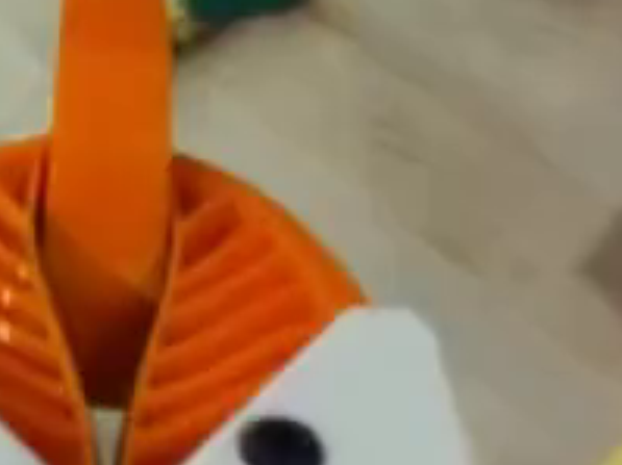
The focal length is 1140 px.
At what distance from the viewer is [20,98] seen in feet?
1.907

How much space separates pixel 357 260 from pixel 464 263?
0.142ft

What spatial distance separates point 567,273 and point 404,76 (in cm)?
10.1

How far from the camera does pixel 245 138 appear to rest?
0.495 meters

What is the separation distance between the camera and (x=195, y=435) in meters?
0.137

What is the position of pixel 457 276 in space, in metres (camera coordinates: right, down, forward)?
(0.050, 0.015, 0.429)

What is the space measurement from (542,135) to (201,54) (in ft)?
0.547

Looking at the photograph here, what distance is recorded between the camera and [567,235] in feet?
1.348

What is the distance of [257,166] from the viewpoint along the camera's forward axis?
488 millimetres

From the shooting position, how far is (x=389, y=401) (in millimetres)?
138

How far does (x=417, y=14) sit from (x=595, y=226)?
11.2 centimetres

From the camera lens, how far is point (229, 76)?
0.507 m

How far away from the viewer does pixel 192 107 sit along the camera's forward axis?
0.515 meters

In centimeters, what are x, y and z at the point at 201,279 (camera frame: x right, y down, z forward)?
(-1.5, 0.6, 15.6)

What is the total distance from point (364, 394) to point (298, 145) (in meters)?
0.346

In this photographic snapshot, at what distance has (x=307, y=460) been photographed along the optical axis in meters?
0.131

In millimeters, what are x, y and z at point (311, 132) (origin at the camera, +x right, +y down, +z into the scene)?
(-1, -41, 477)
